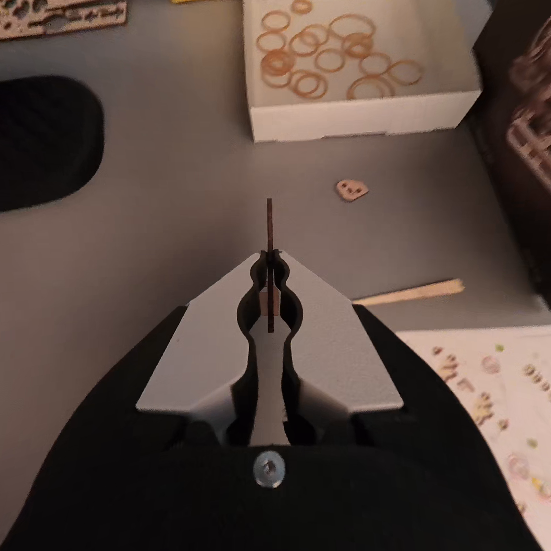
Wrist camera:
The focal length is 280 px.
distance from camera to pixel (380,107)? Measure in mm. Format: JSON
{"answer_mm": 206}

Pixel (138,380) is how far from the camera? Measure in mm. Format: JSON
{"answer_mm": 70}

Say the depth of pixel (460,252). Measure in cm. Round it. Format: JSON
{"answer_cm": 20}

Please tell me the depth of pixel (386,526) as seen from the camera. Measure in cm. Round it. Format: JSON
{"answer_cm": 4}

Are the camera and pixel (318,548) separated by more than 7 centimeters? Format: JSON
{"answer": false}

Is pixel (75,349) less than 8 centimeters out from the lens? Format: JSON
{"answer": false}

